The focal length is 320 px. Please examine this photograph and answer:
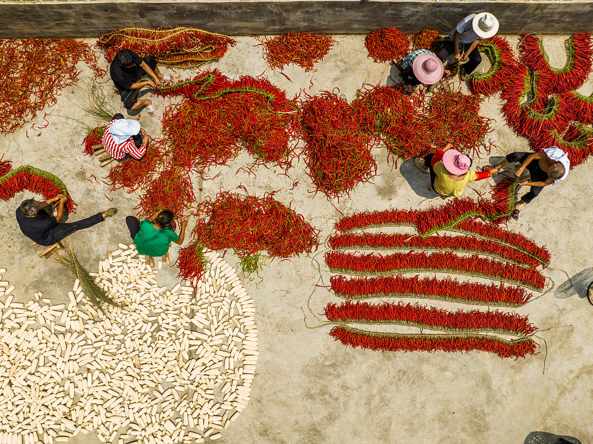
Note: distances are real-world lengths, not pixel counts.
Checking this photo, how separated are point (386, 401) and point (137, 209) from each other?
541 centimetres

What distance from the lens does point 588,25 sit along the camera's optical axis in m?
5.55

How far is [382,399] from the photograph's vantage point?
17.7ft

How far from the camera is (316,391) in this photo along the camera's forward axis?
5.41m

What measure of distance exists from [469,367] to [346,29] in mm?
6281

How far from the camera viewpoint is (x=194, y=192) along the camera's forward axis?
221 inches

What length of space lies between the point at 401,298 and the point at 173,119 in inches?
201

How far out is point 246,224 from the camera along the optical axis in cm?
540

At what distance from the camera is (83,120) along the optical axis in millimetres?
5774

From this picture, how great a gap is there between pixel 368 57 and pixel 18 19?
606cm

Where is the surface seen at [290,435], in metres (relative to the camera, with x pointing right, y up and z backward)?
(-0.11, -3.58, -5.36)

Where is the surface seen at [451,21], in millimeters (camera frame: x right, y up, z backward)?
(2684, 3463, -5509)

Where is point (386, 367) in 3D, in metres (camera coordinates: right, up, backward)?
(1.52, -2.48, -5.41)

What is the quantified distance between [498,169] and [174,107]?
5.80 meters

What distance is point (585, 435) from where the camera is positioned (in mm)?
5389

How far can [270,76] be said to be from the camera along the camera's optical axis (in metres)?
5.79

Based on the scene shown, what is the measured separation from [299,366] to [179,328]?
2144 millimetres

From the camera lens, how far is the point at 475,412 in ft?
17.7
